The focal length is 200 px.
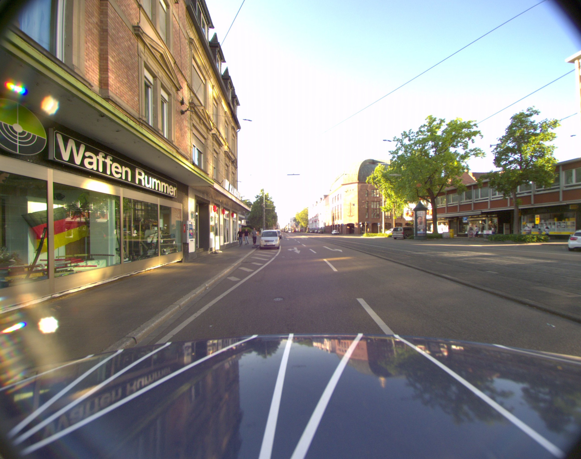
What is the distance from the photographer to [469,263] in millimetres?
8688

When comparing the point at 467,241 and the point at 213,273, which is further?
the point at 467,241

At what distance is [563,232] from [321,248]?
2739cm

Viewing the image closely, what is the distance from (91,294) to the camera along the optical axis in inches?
201

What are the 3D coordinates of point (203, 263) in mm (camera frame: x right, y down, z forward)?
(-4412, 1573, 10193)

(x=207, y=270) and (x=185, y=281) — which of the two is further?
(x=207, y=270)

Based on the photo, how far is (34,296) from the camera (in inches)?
148

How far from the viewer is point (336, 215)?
248 ft

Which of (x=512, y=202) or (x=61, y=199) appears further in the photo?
(x=512, y=202)

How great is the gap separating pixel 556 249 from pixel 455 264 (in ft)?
48.7

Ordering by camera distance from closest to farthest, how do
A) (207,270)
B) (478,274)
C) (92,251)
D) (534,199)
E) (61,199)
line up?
1. (92,251)
2. (478,274)
3. (207,270)
4. (61,199)
5. (534,199)

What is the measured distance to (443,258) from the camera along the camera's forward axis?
10.1m

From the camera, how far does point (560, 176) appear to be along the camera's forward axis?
68.3 feet

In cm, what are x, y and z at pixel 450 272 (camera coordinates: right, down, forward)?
(543, 140, 698)

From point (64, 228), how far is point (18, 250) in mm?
979

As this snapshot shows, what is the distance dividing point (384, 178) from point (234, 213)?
32417mm

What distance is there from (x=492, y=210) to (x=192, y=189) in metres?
36.4

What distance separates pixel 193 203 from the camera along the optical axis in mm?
10713

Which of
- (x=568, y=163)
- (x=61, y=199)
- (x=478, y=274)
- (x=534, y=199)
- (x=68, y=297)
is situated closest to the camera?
(x=68, y=297)

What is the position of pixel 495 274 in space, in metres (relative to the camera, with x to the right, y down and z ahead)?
(6.54, 1.37, 6.54)

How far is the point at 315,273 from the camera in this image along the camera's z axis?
7.57 m

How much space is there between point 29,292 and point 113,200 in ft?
8.85

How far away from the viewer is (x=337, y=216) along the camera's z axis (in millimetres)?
74592
